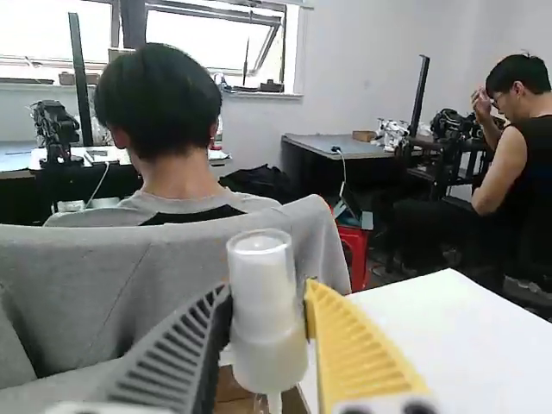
farther from viewpoint point [344, 153] vs the box at [230, 390]: Point [344, 153].
estimated 3D distance, the box at [230, 390] to point [344, 153]: 1.78 m.
estimated 3D distance, point [198, 158] to point [67, 373]: 0.33 m.
point [391, 116] distance from point [363, 378]: 2.96 m.
